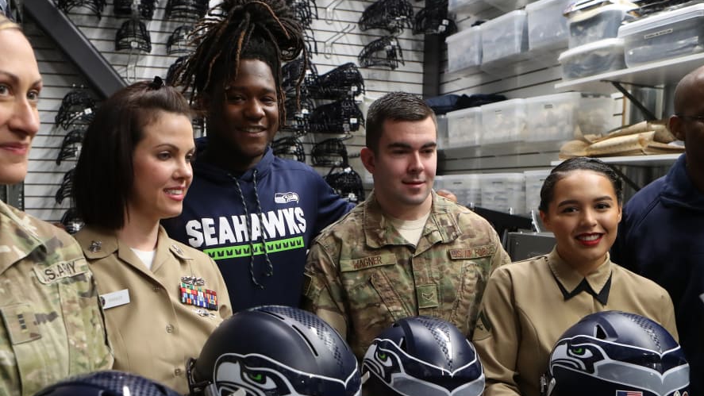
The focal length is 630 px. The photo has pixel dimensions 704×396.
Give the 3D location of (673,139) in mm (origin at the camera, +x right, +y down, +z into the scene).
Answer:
(1750, -318, 3596)

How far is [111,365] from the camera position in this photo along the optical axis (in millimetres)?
1449

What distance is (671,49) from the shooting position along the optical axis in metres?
3.51

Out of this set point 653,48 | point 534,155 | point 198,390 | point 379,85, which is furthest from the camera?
point 379,85

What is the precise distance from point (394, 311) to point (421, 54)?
5200 mm

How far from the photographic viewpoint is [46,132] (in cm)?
567

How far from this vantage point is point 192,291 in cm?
177

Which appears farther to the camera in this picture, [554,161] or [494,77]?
[494,77]

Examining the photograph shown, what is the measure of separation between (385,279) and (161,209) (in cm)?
82

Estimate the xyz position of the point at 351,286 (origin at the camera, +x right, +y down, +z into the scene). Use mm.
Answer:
(-5, 305, 2168)

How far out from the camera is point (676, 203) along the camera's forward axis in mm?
2290

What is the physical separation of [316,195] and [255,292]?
0.52 metres

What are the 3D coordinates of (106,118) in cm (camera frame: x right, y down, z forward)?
(-70, -23, 175)

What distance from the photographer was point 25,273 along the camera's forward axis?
1292 millimetres

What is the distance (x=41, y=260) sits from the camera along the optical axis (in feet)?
4.43

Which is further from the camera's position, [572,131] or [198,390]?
[572,131]

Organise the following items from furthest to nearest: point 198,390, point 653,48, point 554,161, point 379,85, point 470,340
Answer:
point 379,85
point 554,161
point 653,48
point 470,340
point 198,390

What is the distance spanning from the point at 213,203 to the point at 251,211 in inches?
5.7

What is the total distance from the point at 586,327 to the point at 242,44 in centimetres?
149

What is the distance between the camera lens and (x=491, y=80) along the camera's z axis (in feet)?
19.9

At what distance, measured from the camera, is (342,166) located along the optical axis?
6.00 metres

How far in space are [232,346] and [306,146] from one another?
4907 millimetres

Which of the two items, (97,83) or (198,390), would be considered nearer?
(198,390)
